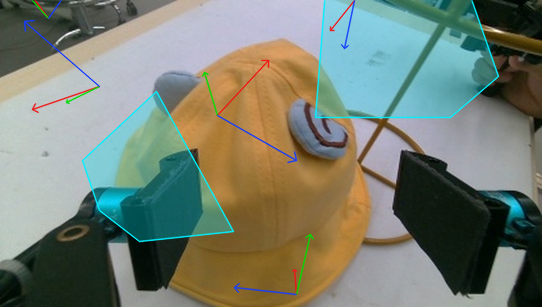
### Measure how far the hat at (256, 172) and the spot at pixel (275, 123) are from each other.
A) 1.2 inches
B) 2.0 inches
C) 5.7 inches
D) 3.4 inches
A) 1.2 inches

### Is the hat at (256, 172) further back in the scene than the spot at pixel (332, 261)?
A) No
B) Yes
A) No

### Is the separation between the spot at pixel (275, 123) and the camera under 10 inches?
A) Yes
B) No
A) Yes

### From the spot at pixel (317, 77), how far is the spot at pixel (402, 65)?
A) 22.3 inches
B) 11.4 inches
B) 11.4 inches

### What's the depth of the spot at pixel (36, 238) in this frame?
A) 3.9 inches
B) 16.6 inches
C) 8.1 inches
C) 8.1 inches

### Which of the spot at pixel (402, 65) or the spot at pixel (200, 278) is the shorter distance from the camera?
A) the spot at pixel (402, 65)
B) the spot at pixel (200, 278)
B) the spot at pixel (200, 278)

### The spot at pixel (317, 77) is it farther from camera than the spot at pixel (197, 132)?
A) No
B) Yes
B) Yes

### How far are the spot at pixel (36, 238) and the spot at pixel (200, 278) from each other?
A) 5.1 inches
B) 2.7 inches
A) 5.1 inches

